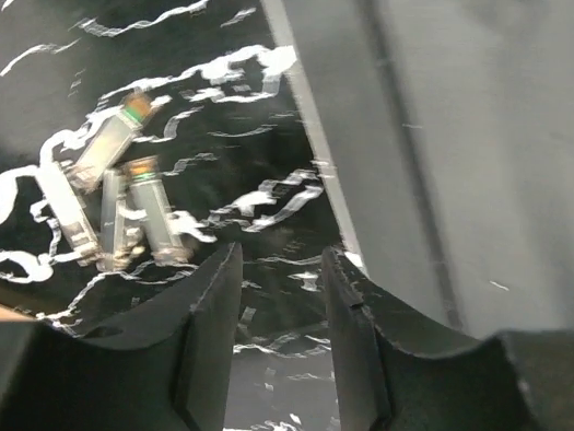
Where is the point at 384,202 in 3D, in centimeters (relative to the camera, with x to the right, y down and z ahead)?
(4.8, -0.6, 21.0)

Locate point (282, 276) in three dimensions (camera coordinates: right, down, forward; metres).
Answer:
(-0.002, 0.032, 0.229)

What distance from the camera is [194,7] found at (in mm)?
189

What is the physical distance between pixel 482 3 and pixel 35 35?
0.205 m

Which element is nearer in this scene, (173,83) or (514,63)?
(514,63)

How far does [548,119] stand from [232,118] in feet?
0.464

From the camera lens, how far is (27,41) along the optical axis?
8.03 inches

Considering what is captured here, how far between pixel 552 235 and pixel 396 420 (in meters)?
0.175

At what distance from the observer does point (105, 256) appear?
9.24 inches

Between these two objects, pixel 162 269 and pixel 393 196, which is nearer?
pixel 393 196

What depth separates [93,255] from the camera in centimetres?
23.5

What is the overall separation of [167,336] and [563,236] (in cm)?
19.6

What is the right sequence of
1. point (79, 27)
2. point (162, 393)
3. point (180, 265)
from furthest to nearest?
1. point (180, 265)
2. point (79, 27)
3. point (162, 393)

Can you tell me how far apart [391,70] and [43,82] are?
0.171 metres

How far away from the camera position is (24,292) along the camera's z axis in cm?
25.5

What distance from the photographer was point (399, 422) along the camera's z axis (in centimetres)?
6.4

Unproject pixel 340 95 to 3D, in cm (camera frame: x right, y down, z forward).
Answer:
(2.5, -5.6, 19.6)

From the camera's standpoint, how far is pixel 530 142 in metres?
0.186

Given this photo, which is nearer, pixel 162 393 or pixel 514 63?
pixel 162 393

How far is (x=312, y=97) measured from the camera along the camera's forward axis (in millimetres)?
196

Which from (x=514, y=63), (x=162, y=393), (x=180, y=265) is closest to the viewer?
(x=162, y=393)

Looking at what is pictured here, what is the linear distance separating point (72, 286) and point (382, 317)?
21.7 centimetres

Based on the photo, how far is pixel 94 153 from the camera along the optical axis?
0.211 meters
